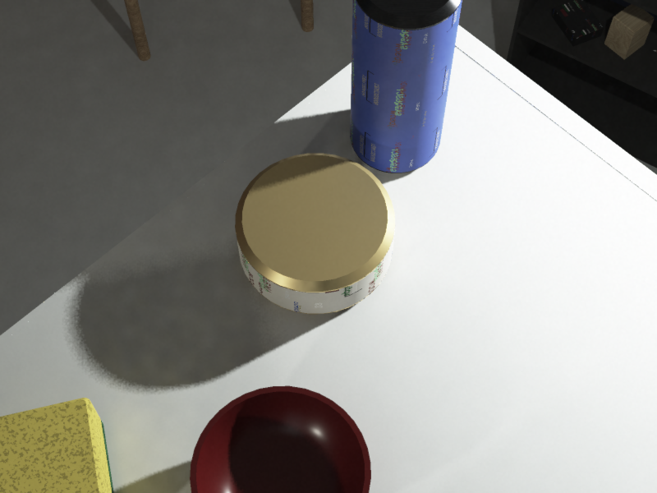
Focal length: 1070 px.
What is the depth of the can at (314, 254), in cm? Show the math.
Physical size ≈ 8.8 cm
Opposite edges: (314, 153), (314, 313)
Size in the image = 313 - 153 = 160 px
Distance from the camera = focal length × physical size / size in the image = 1070 × 8.8 / 160 = 58.9 cm
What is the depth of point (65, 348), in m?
0.567
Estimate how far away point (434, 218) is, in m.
0.604
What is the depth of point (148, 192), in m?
2.268
